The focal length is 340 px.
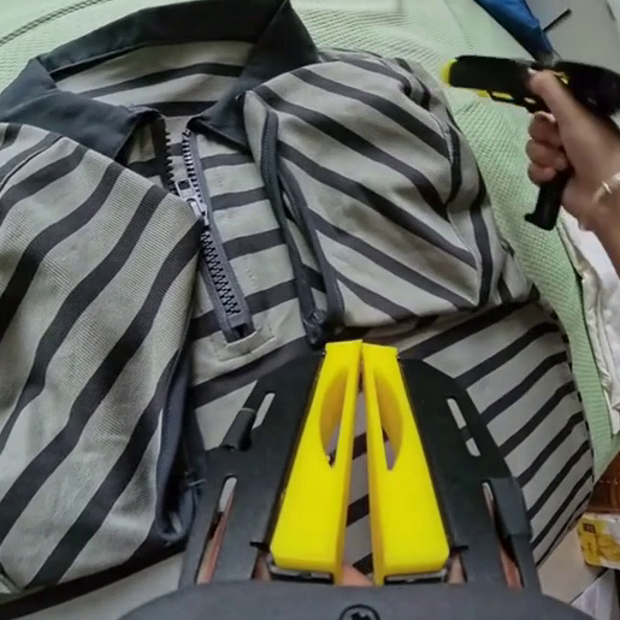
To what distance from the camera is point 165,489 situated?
16.1cm

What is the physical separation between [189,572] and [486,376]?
0.270 meters

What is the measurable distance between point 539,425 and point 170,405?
31.8cm

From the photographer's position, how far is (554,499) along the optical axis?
0.248 m

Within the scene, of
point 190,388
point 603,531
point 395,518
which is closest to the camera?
point 395,518

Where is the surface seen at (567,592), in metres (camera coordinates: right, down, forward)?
(1.096, 1.219, 0.832)

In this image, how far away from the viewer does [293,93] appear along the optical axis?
0.828 feet

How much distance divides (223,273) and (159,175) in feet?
0.289

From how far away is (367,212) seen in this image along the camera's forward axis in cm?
25.0

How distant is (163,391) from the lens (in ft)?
0.591

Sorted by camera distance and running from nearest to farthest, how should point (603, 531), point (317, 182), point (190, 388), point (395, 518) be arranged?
point (395, 518) → point (190, 388) → point (317, 182) → point (603, 531)

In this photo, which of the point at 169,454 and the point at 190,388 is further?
the point at 190,388

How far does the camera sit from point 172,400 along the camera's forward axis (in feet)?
0.589

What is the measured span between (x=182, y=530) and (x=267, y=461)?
13.2 cm

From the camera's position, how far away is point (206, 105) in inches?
10.02

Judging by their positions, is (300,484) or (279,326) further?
(279,326)

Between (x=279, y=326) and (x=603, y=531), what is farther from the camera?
(x=603, y=531)

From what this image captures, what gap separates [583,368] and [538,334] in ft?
0.507

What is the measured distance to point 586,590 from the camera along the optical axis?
0.846 metres

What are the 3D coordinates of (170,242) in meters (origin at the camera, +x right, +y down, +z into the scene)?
(-0.083, -0.041, 0.196)

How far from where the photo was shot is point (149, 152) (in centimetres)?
21.6

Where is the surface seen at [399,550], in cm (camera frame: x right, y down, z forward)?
(1.7, 4.8, 5.5)

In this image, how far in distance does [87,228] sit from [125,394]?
0.105 meters
